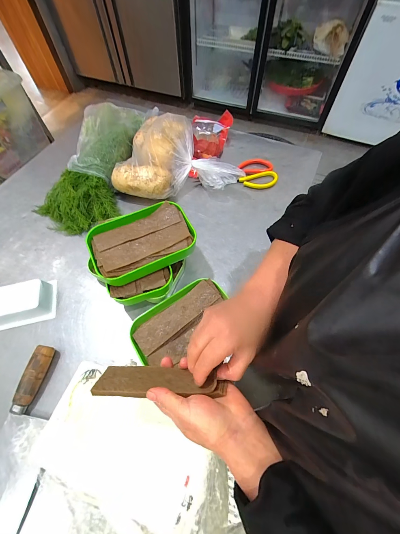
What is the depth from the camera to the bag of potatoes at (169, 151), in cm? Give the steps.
Opposite edges: (117, 190), (237, 168)
Real size parallel to the image plane ≈ 32.4 cm
Apparent size = √((237 − 117)² + (190 − 168)²) = 122 px
Focal length ≈ 230 px
Distance from the camera = focal length × real size ÷ apparent size = 230 × 32.4 ÷ 122 = 61.1 cm
